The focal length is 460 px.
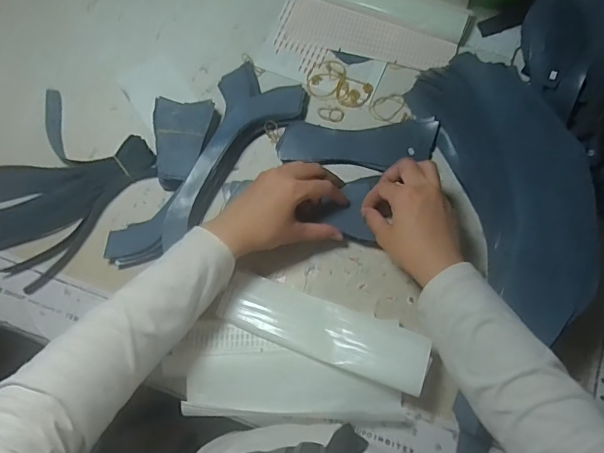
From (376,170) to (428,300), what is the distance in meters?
0.176

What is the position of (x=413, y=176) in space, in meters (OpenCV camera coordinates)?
(0.104, -0.047, 0.430)

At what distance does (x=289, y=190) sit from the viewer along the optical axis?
0.420 metres

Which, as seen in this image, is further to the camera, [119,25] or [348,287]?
[119,25]

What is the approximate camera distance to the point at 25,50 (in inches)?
22.00

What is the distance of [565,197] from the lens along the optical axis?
1.299 feet

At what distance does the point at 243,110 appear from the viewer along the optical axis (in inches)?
19.78

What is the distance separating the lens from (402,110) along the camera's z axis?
0.533 meters

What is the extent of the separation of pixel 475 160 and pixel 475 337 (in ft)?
0.671

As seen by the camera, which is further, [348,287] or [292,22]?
[292,22]

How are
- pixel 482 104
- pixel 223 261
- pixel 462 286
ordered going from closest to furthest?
pixel 462 286 → pixel 223 261 → pixel 482 104

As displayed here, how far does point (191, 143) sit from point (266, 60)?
0.146 meters

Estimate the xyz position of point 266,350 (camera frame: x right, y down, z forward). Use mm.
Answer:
(-33, 118, 441)

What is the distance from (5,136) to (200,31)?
0.254 meters

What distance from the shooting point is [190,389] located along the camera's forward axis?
0.437 meters

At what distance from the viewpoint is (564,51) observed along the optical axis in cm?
42.4

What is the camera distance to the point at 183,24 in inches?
22.73

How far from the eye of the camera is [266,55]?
55.7cm

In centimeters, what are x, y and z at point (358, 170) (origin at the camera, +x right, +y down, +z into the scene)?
(6.3, -6.1, 50.7)

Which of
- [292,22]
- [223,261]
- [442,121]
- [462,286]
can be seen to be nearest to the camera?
[462,286]

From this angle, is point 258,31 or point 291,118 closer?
point 291,118

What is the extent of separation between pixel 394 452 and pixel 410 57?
427mm

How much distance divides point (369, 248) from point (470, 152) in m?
0.146
